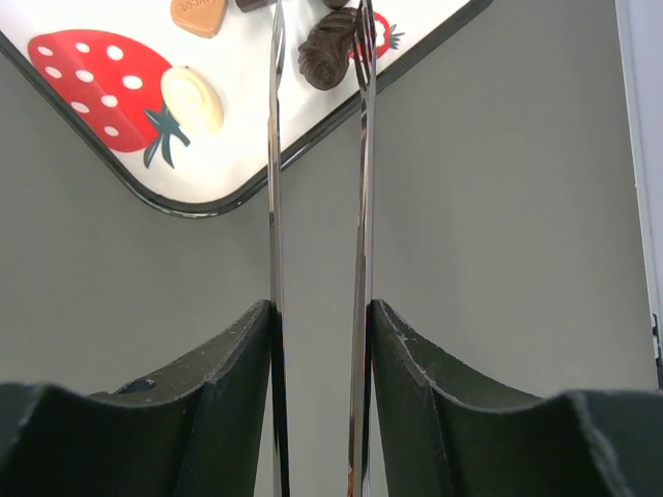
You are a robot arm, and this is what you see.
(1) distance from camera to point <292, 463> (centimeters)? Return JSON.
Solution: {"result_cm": 27.7}
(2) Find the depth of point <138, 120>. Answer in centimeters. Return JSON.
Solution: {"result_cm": 22.1}
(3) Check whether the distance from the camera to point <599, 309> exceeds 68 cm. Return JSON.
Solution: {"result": false}
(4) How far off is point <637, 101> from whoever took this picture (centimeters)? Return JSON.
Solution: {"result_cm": 29.2}
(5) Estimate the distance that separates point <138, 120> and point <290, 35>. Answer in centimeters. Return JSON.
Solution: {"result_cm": 9.7}
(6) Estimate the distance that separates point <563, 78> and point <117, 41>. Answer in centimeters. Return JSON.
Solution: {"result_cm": 27.5}
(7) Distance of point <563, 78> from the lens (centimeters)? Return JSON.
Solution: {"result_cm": 26.9}
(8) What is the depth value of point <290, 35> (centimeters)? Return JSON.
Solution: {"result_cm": 22.8}
